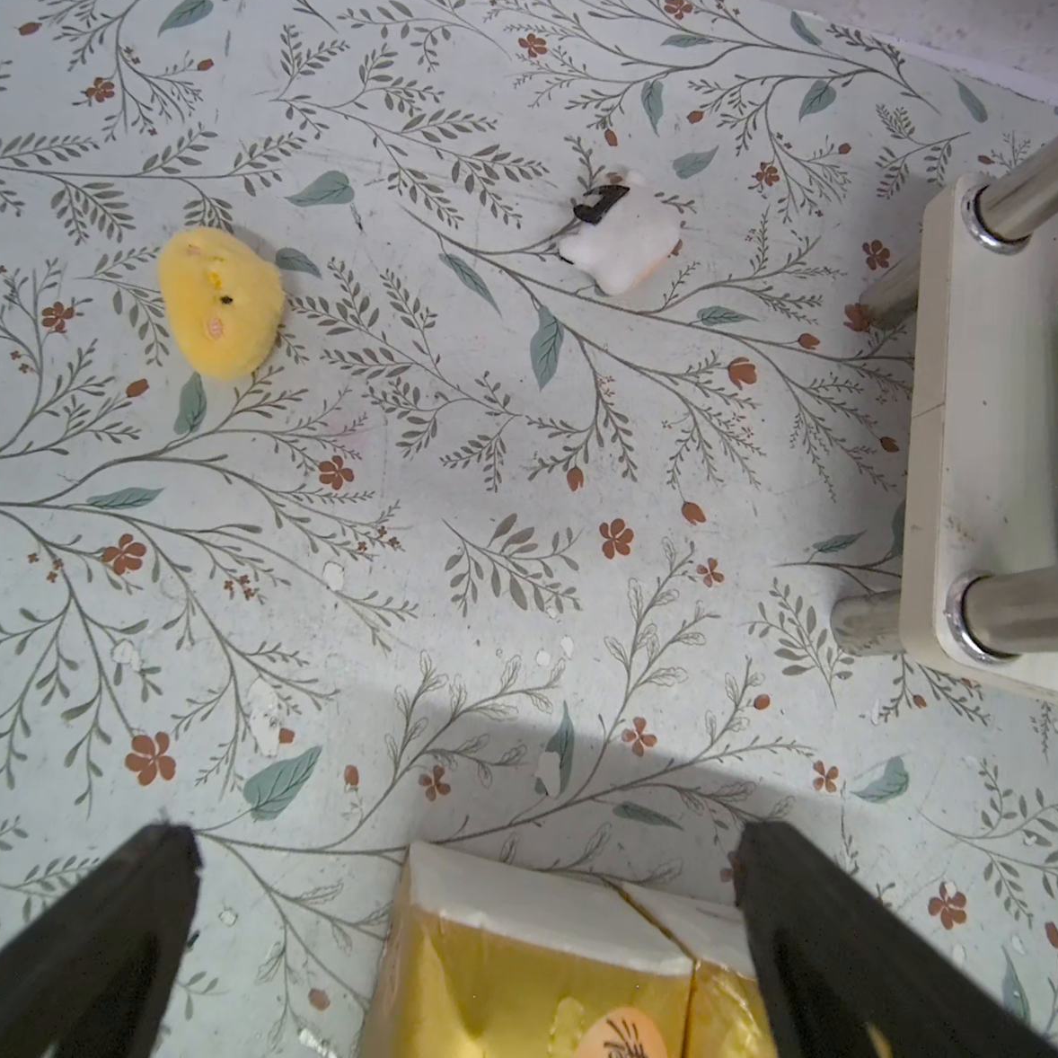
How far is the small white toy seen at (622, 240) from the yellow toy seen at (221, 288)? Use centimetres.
about 17.4 centimetres
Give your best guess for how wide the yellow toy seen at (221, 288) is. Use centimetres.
about 4.7 centimetres
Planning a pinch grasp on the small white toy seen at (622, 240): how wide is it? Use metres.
about 0.045 metres
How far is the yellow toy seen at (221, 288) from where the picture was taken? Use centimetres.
about 24.4 centimetres
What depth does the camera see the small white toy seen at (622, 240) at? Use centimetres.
about 27.4 centimetres
